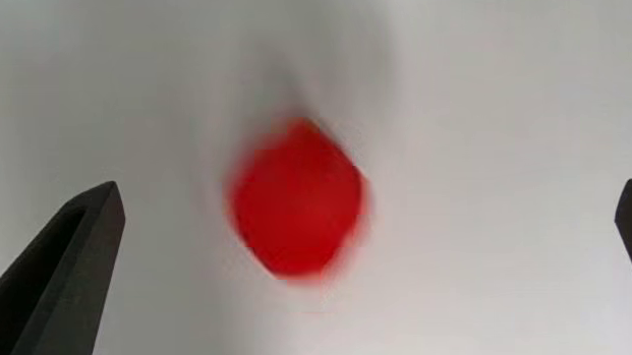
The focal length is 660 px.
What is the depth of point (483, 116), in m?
0.241
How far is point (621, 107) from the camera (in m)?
0.248
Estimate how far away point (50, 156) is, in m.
0.219
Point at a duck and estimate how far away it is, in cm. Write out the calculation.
Location: (296, 198)
Opposite edges: (250, 146), (343, 256)
Span in the image = √((343 − 250)² + (256 − 146)²) = 144 px
True span ≈ 4.4 cm
Distance from the camera = focal length × true span ÷ span in the image = 660 × 4.4 ÷ 144 = 20.2 cm
